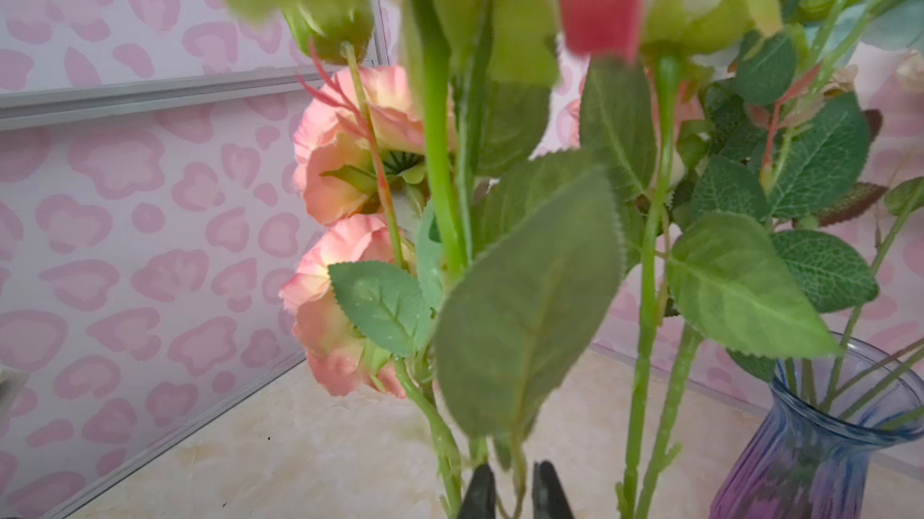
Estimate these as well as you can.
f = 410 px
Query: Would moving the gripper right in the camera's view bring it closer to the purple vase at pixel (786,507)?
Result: yes
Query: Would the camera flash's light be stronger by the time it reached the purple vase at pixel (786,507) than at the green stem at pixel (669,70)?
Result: no
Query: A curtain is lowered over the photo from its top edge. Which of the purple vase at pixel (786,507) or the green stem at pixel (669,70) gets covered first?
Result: the green stem
